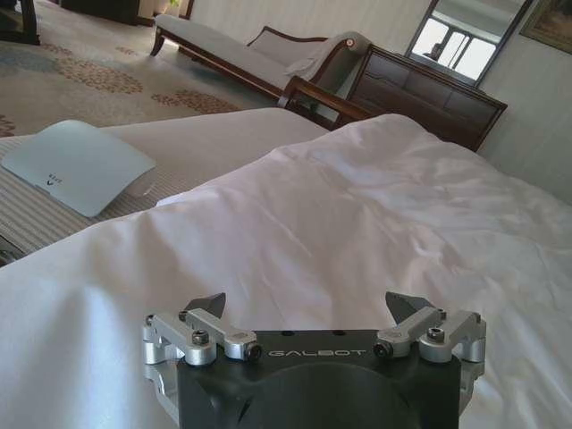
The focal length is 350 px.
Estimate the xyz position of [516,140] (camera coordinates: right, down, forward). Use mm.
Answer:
(1934, -667, 2974)

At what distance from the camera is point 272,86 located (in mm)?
2915

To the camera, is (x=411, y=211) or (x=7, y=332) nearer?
(x=7, y=332)

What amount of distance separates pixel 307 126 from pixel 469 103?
1.769 meters

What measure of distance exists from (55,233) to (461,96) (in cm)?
287.1

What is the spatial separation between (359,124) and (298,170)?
530 millimetres

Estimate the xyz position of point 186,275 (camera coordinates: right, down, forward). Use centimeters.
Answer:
(-7.0, 3.9, 24.3)

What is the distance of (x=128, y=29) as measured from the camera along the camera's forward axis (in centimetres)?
369.9

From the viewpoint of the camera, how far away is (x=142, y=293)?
207 mm

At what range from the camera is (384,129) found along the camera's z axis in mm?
1063

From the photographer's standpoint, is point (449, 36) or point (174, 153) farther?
point (449, 36)

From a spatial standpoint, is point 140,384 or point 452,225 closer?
point 140,384

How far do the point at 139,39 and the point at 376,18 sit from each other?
90.75 inches

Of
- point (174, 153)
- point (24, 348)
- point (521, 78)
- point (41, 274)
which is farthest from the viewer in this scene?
point (521, 78)

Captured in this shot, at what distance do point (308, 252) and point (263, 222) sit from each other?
0.170 feet

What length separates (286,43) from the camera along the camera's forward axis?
10.771ft

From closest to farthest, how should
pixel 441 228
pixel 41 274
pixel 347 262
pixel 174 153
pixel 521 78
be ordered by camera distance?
pixel 41 274
pixel 347 262
pixel 441 228
pixel 174 153
pixel 521 78

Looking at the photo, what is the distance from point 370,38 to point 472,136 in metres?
1.270

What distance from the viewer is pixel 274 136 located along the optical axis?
4.010 ft

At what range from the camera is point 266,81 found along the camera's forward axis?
2.923 meters

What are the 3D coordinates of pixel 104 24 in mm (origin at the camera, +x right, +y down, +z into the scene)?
(-1828, -1936, 3472)

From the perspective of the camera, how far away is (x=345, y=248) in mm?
395

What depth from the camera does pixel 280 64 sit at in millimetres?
3133
